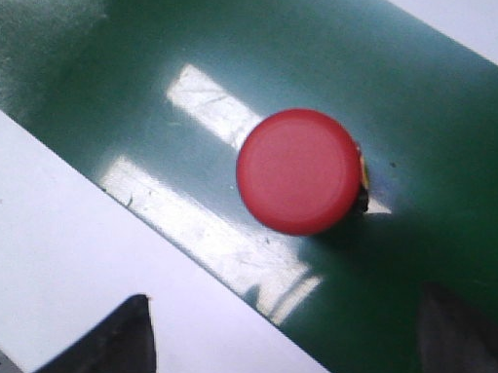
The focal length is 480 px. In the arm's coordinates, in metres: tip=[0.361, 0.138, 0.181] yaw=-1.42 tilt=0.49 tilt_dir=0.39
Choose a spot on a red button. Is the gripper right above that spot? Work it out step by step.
Red button: at (297, 167)
Going straight down, the gripper lands at: (319, 293)
Offset right in the picture ≈ 0.003 m
Offset up in the picture ≈ 0.038 m
Picture right, in the arm's axes = (cos(yaw), sin(yaw)) = (cos(-1.42), sin(-1.42)) = (0.150, -0.989)
Picture up, in the arm's axes = (-sin(yaw), cos(yaw)) = (0.989, 0.150)
Move = offset right × picture right + offset up × picture up = 0.003 × (0.150, -0.989) + 0.038 × (0.989, 0.150) = (0.038, 0.003) m
Goal = tip + move = (0.361, 0.138) + (0.038, 0.003) = (0.399, 0.141) m
Distance to move = √(0.038² + 0.003²) = 0.038 m
Lined up (within 0.02 m)? 0.038 ≥ 0.02, so no
